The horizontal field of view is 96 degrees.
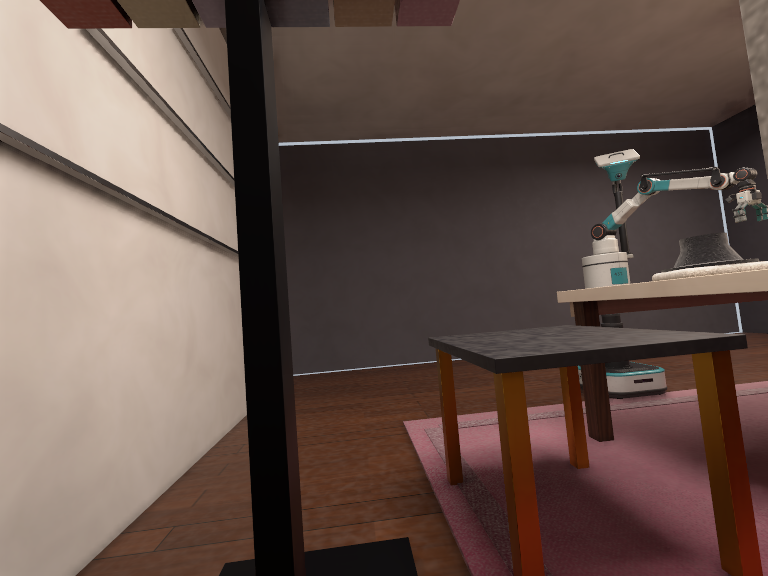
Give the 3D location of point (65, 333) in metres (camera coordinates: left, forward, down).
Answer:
(1.033, 1.127, 0.148)

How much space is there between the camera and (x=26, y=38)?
1.065m

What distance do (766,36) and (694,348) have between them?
809mm

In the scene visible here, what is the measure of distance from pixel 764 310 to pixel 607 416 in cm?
533.5

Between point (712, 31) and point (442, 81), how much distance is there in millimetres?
2602

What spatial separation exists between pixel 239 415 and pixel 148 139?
1.964m

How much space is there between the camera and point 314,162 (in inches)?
194.12

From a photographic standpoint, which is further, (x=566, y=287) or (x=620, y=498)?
(x=566, y=287)

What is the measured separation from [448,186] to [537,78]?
5.446 ft

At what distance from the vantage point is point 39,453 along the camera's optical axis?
1.005 metres

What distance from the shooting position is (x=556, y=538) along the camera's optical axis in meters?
1.055

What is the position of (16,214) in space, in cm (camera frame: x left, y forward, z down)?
(104.8, 99.0, -21.0)

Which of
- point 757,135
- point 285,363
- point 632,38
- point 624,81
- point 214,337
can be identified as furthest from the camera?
point 757,135

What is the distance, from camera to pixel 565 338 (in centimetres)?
108.7

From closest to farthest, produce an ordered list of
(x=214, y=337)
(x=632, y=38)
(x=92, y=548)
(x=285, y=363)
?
(x=285, y=363), (x=92, y=548), (x=214, y=337), (x=632, y=38)

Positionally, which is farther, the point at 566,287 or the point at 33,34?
the point at 566,287

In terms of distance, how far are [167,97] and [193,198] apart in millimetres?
550

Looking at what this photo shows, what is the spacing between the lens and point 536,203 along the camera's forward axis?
517.0cm

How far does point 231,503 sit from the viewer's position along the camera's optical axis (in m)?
1.460

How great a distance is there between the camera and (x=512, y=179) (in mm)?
5166

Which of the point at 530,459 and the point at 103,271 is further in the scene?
the point at 103,271

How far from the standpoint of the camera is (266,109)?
1.982 ft

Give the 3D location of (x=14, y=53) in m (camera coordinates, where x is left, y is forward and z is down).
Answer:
(1.087, 1.022, -0.690)
